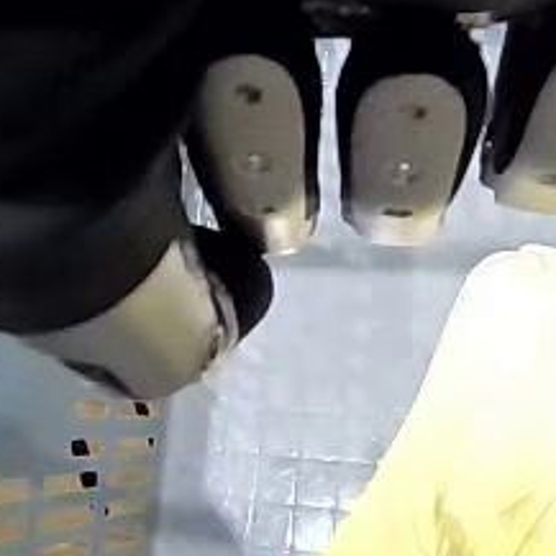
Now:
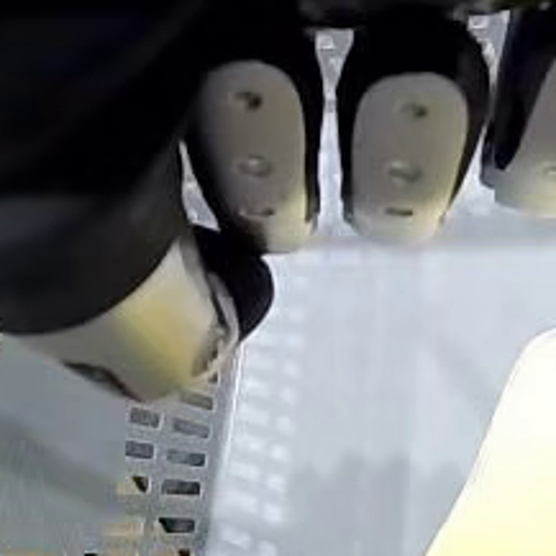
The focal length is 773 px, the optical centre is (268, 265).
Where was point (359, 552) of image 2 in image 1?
[324, 405]
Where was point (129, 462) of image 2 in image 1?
hidden
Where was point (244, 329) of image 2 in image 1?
on the gripper
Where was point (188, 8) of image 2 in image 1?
on the gripper
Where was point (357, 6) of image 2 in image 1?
on the gripper
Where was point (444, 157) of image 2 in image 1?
on the gripper
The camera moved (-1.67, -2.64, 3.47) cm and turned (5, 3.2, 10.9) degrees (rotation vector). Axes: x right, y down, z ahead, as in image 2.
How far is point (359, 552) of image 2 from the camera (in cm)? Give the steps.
In image 1: (324, 405)
Lens distortion: small
Without the rotation = (324, 405) rotated by (-5, -3.2, -10.9) degrees = (314, 466)
Disparity in y = 466 − 552 = -86 px
Pixels from centre = 466 − 265 = 201 px
Depth = (focal length × move down − pixels from centre × move ahead) / disparity = (773 × (-2.64) − 201 × 3.47) / (-86) = (-2040.72 − 697.47) / (-86) = -2738.19 / (-86) = 31.8 cm
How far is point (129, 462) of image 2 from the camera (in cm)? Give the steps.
In image 1: hidden, so can't triangulate
Depth by eye ≈ 29.8 cm
